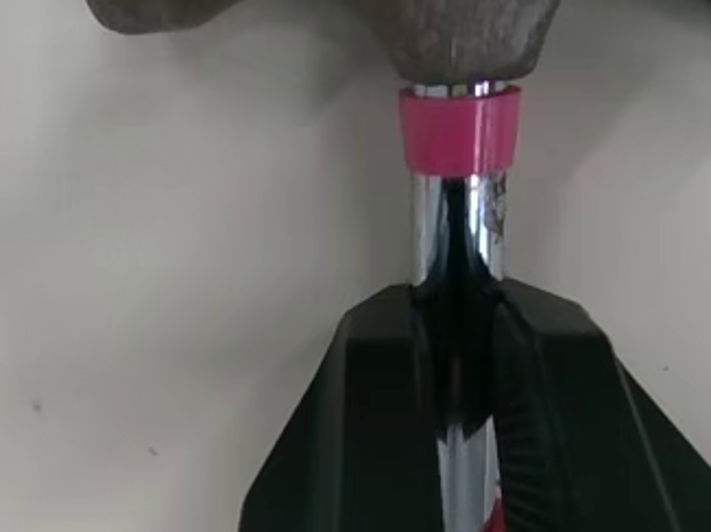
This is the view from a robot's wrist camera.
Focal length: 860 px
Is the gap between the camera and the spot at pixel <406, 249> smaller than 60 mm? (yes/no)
No
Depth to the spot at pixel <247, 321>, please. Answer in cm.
Roughly 10.1 cm
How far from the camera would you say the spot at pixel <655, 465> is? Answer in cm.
Roughly 6.7 cm
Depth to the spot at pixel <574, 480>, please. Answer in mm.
Roughly 65 mm
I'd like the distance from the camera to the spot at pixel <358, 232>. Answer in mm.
Roughly 97 mm
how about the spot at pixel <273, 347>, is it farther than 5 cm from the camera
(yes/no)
Yes
